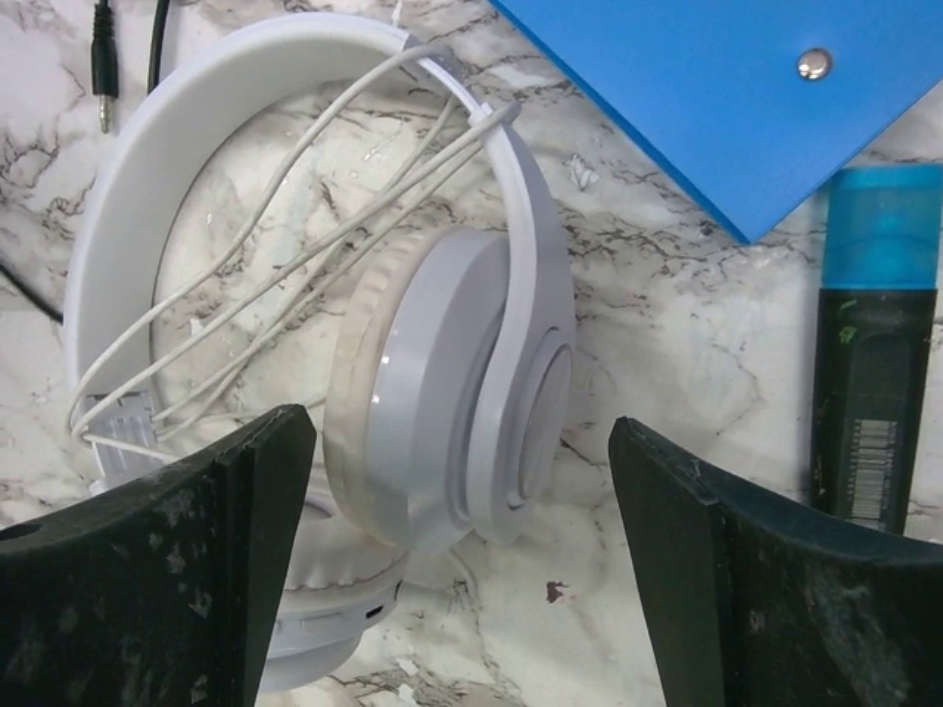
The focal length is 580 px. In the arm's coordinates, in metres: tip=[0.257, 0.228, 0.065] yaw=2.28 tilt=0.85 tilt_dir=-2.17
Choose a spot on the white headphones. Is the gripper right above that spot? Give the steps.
White headphones: at (450, 374)
Going straight down, the gripper lands at: (453, 433)
Error right in the image ≈ 0.007 m
Error up in the image ≈ 0.017 m
Image right, in the arm's axes = (cos(yaw), sin(yaw)) = (cos(2.28), sin(2.28)) = (-0.651, 0.759)
Image up, in the arm's axes = (-sin(yaw), cos(yaw)) = (-0.759, -0.651)
Move = error right * image right + error up * image up = 0.007 * (-0.651, 0.759) + 0.017 * (-0.759, -0.651) = (-0.017, -0.006) m
New position = tip + move = (0.257, 0.228) + (-0.017, -0.006) = (0.240, 0.222) m
Distance to move = sqrt((-0.017)^2 + (-0.006)^2) = 0.018 m
Lined up (within 0.02 m)? 0.018 < 0.02, so yes
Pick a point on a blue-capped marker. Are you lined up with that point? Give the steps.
Blue-capped marker: at (881, 239)
Going straight down, the gripper lands at: (453, 433)
Error right in the image ≈ 0.107 m
Error up in the image ≈ 0.048 m
Image right, in the arm's axes = (cos(yaw), sin(yaw)) = (cos(2.28), sin(2.28)) = (-0.651, 0.759)
Image up, in the arm's axes = (-sin(yaw), cos(yaw)) = (-0.759, -0.651)
Move = error right * image right + error up * image up = 0.107 * (-0.651, 0.759) + 0.048 * (-0.759, -0.651) = (-0.106, 0.050) m
New position = tip + move = (0.257, 0.228) + (-0.106, 0.050) = (0.151, 0.278) m
Distance to move = sqrt((-0.106)^2 + 0.050^2) = 0.117 m
Lined up (within 0.02 m)? 0.117 >= 0.02, so no
